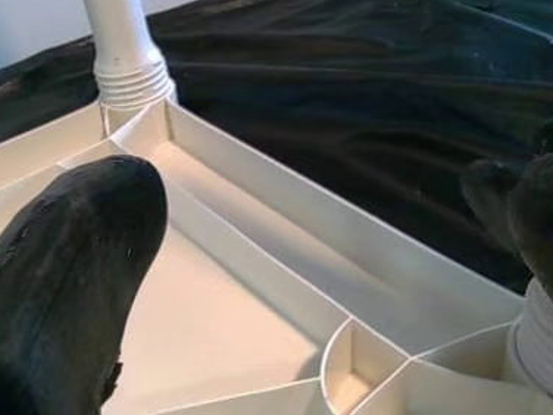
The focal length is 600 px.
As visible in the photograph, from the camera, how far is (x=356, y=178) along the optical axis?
16.54 inches

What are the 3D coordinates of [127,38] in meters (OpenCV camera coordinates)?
(-0.108, -0.123, 0.421)

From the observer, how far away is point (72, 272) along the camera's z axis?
0.234 feet

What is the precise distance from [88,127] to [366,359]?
0.291m

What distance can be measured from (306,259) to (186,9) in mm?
474

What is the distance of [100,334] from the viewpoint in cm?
8.0

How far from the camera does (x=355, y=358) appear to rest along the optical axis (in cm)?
27.3

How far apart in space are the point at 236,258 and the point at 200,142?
126 mm

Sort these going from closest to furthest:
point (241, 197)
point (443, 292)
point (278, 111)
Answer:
point (443, 292), point (241, 197), point (278, 111)

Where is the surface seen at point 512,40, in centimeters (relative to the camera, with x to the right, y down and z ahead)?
(22.7, -16.0, 54.5)

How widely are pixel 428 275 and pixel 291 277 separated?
0.068m

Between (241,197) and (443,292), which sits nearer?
(443,292)

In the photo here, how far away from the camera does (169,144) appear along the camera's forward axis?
1.532 ft

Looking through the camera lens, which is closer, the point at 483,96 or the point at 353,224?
the point at 353,224

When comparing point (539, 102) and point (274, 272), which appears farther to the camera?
point (539, 102)

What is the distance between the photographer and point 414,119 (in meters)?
0.466

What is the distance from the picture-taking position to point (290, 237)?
36.6 cm

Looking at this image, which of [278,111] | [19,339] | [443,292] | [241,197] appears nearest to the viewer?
[19,339]

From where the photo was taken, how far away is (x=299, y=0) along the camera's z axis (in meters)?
0.720

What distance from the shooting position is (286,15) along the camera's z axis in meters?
0.686

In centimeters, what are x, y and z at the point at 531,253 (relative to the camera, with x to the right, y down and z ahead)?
(4.2, 0.8, 9.7)

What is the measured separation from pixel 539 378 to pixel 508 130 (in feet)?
0.851

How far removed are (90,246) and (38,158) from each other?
0.393 metres
